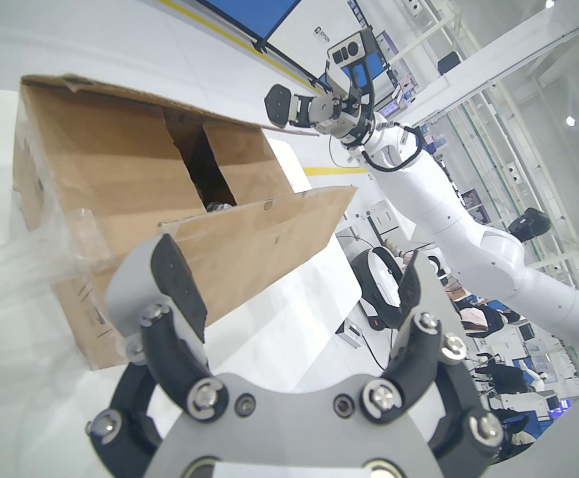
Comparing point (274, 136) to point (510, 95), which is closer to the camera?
point (274, 136)

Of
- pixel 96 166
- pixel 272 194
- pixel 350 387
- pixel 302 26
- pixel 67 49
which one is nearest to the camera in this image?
pixel 350 387

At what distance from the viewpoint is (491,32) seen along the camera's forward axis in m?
4.870

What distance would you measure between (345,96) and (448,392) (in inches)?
12.64

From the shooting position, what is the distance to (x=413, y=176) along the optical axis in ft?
1.299

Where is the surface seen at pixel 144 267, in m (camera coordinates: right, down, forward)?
(-0.051, 0.010, 0.083)

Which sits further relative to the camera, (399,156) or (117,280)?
(399,156)

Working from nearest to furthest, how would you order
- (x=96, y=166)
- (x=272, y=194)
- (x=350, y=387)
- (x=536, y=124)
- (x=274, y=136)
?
1. (x=350, y=387)
2. (x=96, y=166)
3. (x=272, y=194)
4. (x=274, y=136)
5. (x=536, y=124)

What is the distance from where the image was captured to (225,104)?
184.2 centimetres

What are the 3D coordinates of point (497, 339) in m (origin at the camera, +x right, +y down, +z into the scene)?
(4.362, 2.105, 4.560)

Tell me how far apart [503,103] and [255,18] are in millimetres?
6892

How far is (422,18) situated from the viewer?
16.766 feet

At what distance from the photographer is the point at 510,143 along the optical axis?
5754 millimetres

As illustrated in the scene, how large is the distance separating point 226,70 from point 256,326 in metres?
2.376

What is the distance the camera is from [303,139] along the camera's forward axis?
9.118 ft

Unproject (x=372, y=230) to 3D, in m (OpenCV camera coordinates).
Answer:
(1.120, -0.116, 3.141)

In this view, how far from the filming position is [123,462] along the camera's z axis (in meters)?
0.057

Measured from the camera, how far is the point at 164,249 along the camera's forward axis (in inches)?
3.80

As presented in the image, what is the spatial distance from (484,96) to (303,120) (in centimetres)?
833.1

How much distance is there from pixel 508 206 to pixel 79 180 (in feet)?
28.322

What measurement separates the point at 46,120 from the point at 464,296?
113.06 inches

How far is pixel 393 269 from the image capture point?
2.125 m

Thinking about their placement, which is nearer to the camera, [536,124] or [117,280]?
[117,280]
